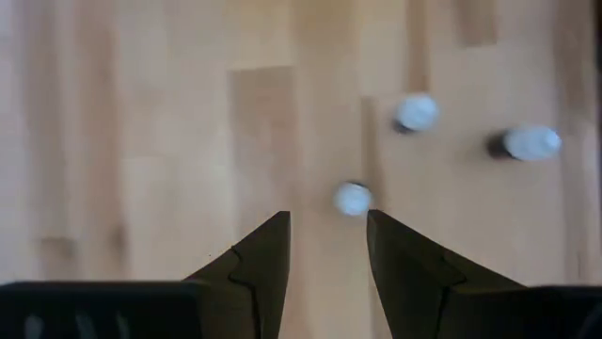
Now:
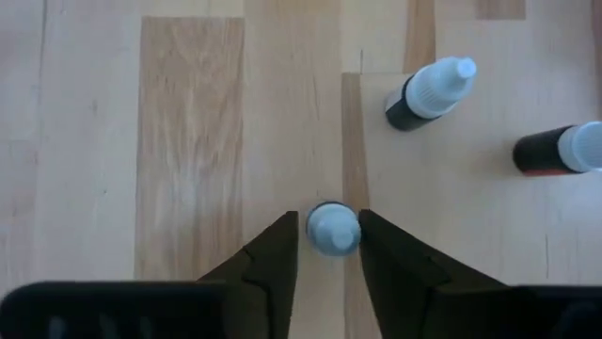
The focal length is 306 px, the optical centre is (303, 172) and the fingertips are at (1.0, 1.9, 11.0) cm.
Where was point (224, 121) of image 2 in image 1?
[285, 136]
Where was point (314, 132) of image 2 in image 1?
[344, 140]
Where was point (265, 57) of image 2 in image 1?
[309, 92]
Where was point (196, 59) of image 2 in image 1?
[264, 97]
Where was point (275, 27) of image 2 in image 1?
[314, 70]
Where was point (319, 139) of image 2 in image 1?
[348, 145]
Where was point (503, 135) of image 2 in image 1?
[479, 131]
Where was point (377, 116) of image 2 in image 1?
[387, 126]
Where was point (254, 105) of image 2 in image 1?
[304, 125]
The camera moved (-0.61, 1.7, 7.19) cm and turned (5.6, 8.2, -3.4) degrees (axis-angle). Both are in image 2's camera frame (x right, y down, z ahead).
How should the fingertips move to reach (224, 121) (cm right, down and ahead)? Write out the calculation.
Same point in image 1: (285, 136)
Lens distortion: small
Without the rotation = (285, 136) rotated by (-5.6, -8.2, 3.4) degrees = (242, 163)
Shift in y = 163 - 121 = 42 px
Pixels from centre = 163 - 172 = -9 px
Depth = (focal length × move down - pixels from centre × move ahead) / shift = (306 × 1.7 - (-9) × 7.19) / 42 = (520.2 - (-64.71)) / 42 = 584.91 / 42 = 13.9 cm
Right of the camera = (x - centre x) × depth / focal length = (224 - 303) × 13.9 / 306 = -3.6 cm
Down from the camera = (y - centre y) × depth / focal length = (121 - 172) × 13.9 / 306 = -2.3 cm
From the fingertips = (right, down, depth) - fingertips = (-3.6, -2.3, 13.9) - (1.0, 1.9, 11.0) = (-4.6, -4.2, 2.9) cm
Would the fingertips close on that exact spot? no
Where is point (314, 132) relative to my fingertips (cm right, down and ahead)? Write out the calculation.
Same point in image 1: (344, 140)
Lens distortion: small
Without the rotation = (344, 140) rotated by (-5.6, -8.2, 3.4) degrees = (301, 171)
Shift in y = 171 - 132 = 39 px
Pixels from centre = 171 - 172 = -1 px
Depth = (focal length × move down - pixels from centre × move ahead) / shift = (306 × 1.7 - (-1) × 7.19) / 39 = (520.2 - (-7.19)) / 39 = 527.39 / 39 = 13.5 cm
Right of the camera = (x - centre x) × depth / focal length = (314 - 303) × 13.5 / 306 = 0.5 cm
Down from the camera = (y - centre y) × depth / focal length = (132 - 172) × 13.5 / 306 = -1.8 cm
From the fingertips = (right, down, depth) - fingertips = (0.5, -1.8, 13.5) - (1.0, 1.9, 11.0) = (-0.5, -3.7, 2.5) cm
Would the fingertips close on that exact spot? no
